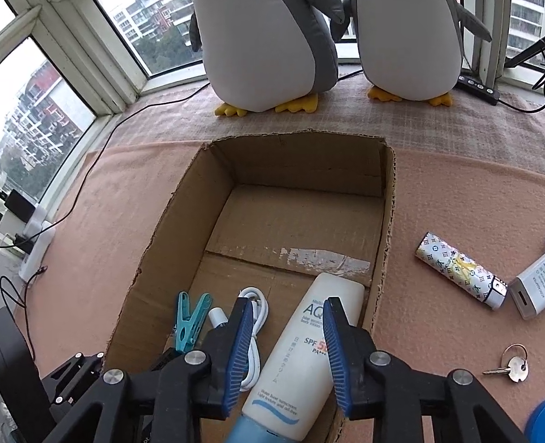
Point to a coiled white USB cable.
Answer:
[257, 309]

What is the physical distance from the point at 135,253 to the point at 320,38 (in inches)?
12.99

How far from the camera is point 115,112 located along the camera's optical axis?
562mm

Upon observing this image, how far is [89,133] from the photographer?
53.0 cm

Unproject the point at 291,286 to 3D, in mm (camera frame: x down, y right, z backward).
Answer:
(51, 15, -213)

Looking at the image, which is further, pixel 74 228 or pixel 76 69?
pixel 76 69

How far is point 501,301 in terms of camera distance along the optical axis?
14.3cm

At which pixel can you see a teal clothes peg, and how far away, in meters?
(189, 320), 0.212 meters

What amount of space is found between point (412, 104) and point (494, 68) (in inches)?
5.50

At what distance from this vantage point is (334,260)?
0.208m

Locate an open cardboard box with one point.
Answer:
(385,228)

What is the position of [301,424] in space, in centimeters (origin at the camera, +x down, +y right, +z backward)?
(11.8, 1.5, -13.0)

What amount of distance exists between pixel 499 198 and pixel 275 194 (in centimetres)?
21.5

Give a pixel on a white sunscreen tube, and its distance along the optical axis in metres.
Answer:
[308, 367], 0.150 metres

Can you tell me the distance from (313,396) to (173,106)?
50.3 cm

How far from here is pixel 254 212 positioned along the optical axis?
0.259m

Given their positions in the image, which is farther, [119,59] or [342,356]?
[119,59]

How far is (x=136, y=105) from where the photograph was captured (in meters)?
0.546

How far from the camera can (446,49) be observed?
203 mm

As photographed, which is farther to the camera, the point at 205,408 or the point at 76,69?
the point at 76,69

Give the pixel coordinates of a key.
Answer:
(510,367)

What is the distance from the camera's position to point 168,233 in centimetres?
22.0

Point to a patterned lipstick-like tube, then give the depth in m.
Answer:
(461, 268), 0.167 m
